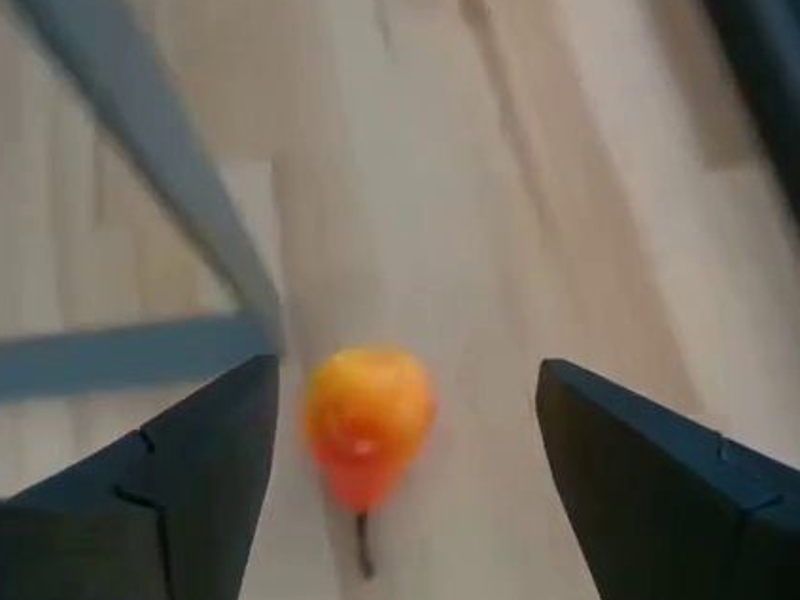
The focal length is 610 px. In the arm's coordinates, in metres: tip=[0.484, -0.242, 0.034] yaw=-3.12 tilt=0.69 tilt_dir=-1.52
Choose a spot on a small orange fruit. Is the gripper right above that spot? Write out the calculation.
Small orange fruit: at (367, 424)
Spot straight below the gripper: (416, 391)
Error right in the image ≈ -0.010 m
Error up in the image ≈ -0.007 m
Image right, in the arm's axes = (cos(yaw), sin(yaw)) = (cos(-3.12), sin(-3.12)) = (-1.000, -0.022)
Image up, in the arm's axes = (-sin(yaw), cos(yaw)) = (0.022, -1.000)
Move = error right * image right + error up * image up = -0.010 * (-1.000, -0.022) + (-0.007) * (0.022, -1.000) = (0.010, 0.007) m
New position = tip + move = (0.484, -0.242) + (0.010, 0.007) = (0.494, -0.235) m
Distance to move = sqrt(0.010^2 + 0.007^2) = 0.012 m
Lined up (within 0.02 m)? 0.012 < 0.02, so yes
